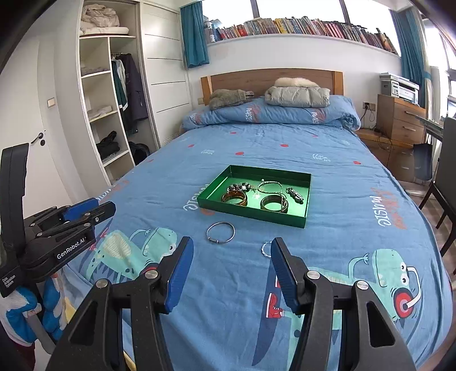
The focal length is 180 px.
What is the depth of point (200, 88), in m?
1.85
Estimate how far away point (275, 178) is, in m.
0.59
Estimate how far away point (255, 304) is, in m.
0.27
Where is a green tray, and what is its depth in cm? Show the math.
Location: (271, 174)
Opposite edges: (209, 184), (308, 201)
Apparent span = √((308 - 209)² + (201 - 184)²) = 100 px
Actual span ≈ 30.8 cm
Distance = focal length · actual span / apparent span = 180 · 30.8 / 100 = 55.4 cm
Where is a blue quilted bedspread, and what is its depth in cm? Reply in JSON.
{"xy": [231, 320], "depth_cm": 24.6}
